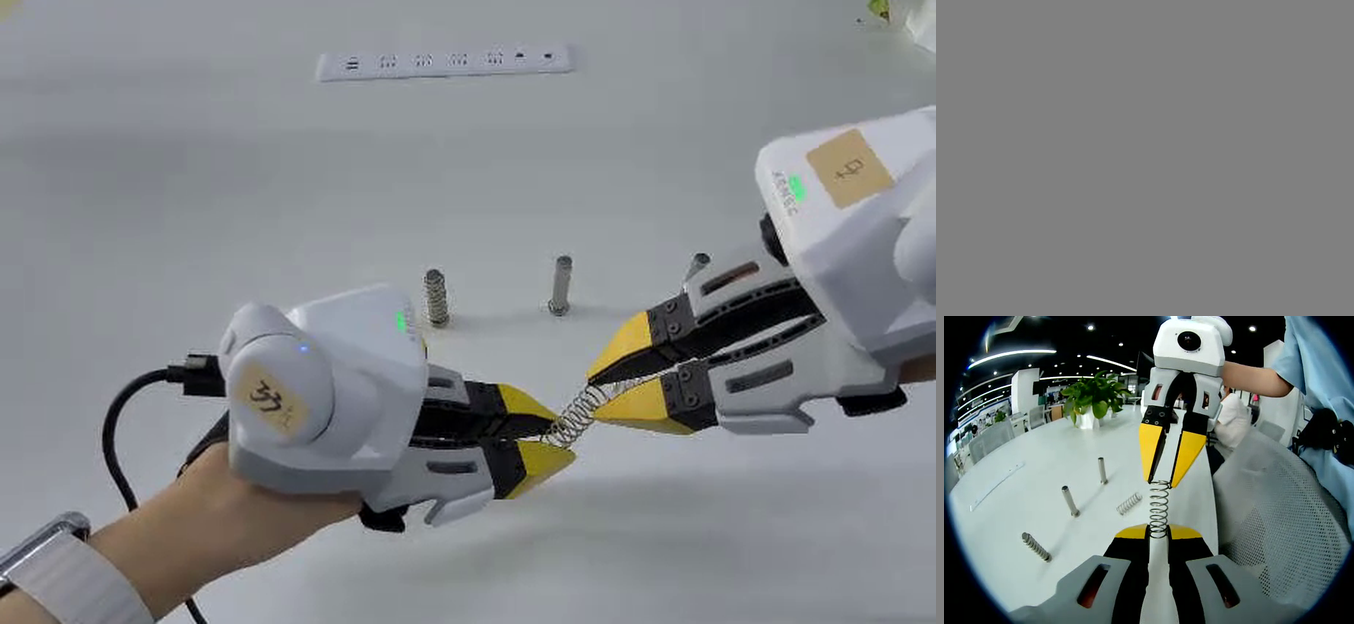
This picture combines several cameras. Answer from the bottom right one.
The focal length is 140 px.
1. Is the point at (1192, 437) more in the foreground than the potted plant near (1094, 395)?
yes
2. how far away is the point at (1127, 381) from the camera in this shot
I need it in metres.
I'd estimate 4.835 metres.
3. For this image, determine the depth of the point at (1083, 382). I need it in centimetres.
It's 51.6 centimetres away.
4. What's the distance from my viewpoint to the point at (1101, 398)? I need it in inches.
That's 21.1 inches.
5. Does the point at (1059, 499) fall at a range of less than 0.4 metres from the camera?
yes
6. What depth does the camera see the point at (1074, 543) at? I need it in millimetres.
It's roughly 148 millimetres from the lens.
